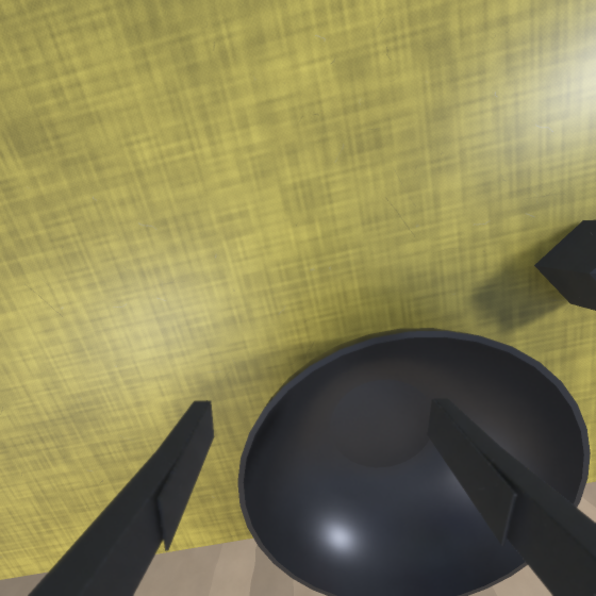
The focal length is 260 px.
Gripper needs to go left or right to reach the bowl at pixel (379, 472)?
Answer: right
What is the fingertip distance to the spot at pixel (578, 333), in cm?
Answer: 18.9 centimeters
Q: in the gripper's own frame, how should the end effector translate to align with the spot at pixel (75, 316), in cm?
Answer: 15.2 centimeters left, then 1.6 centimeters up
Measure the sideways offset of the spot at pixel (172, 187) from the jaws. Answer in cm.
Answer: 7.9 centimeters left
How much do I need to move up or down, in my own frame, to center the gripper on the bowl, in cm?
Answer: 10.3 centimeters down
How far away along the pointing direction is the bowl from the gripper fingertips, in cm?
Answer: 7.3 centimeters
